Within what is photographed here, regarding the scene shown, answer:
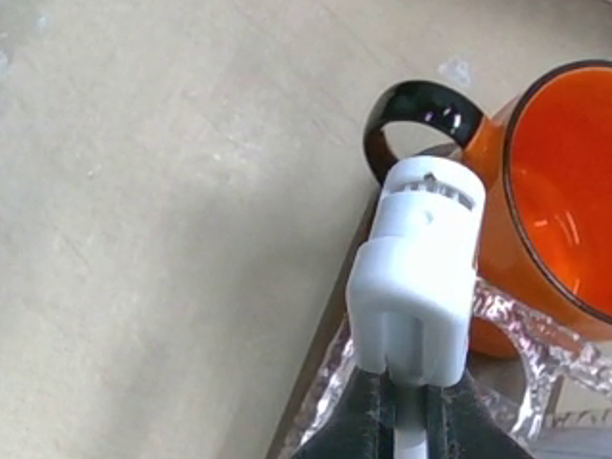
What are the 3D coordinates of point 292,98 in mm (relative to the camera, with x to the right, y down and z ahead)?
(-4, -53, 350)

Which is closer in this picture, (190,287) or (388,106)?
(388,106)

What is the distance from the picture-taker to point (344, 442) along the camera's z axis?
9.8 cm

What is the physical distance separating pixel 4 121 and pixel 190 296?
0.290ft

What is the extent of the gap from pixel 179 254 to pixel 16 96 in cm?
7.9

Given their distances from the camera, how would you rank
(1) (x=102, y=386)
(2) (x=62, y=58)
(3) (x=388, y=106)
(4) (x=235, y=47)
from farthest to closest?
(4) (x=235, y=47), (2) (x=62, y=58), (1) (x=102, y=386), (3) (x=388, y=106)

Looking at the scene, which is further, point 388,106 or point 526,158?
point 526,158

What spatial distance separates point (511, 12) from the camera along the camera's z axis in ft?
1.31

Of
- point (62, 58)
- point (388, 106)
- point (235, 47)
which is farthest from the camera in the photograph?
point (235, 47)

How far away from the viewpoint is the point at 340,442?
99 mm

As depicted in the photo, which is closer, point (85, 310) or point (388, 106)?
point (388, 106)

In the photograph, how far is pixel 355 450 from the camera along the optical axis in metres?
0.10

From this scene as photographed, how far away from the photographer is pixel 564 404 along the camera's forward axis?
23.2 centimetres

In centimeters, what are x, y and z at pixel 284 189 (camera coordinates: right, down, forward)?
(-0.7, -1.6, 33.8)

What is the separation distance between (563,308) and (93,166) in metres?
0.18

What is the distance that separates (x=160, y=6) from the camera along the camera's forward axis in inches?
13.48

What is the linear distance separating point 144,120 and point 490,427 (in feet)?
0.82

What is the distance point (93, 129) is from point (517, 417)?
18.8 centimetres

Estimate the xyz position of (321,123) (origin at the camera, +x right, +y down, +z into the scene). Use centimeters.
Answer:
(0.8, -4.3, 35.1)

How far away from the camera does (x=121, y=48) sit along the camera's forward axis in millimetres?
333

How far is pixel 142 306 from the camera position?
12.16 inches

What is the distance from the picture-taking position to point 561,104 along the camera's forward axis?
0.28m

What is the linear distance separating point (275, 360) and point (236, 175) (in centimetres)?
7.3
